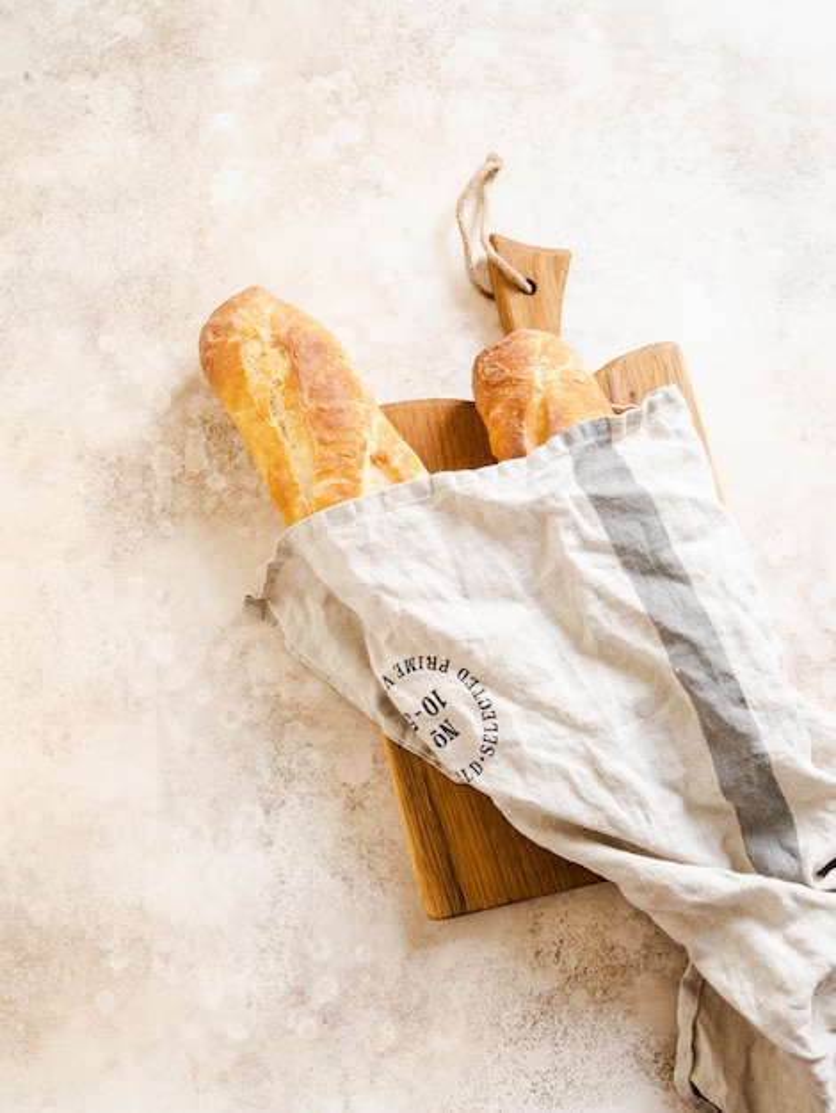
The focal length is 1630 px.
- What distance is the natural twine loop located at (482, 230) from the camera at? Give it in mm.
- about 961 millimeters
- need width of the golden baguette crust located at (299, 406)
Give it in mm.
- about 69 millimeters
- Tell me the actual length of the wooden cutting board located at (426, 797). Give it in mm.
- about 350 millimeters
